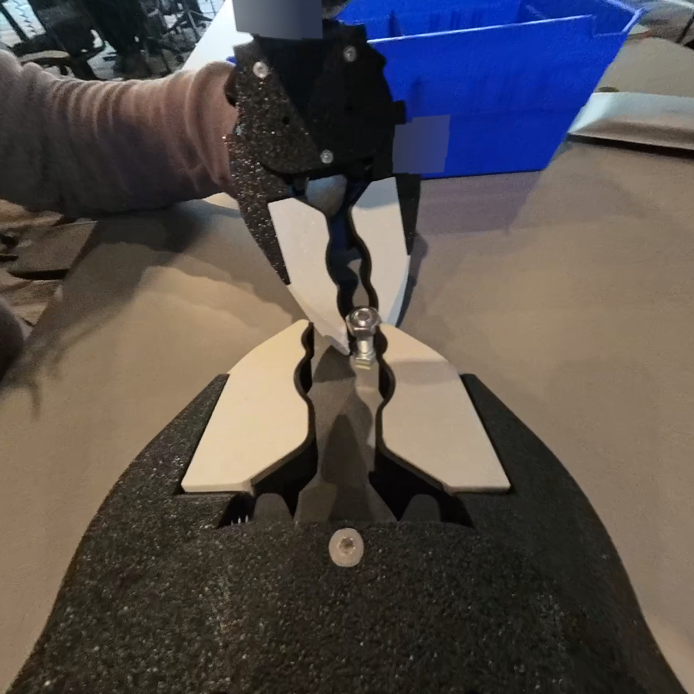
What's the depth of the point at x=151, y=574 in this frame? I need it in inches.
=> 1.8 in
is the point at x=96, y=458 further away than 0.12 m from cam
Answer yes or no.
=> yes
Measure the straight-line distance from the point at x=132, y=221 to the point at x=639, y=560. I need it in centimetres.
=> 42.9 cm
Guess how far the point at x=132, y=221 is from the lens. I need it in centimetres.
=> 28.7 cm
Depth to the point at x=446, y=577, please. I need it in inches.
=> 1.8 in
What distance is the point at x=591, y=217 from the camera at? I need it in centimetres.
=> 23.9 cm
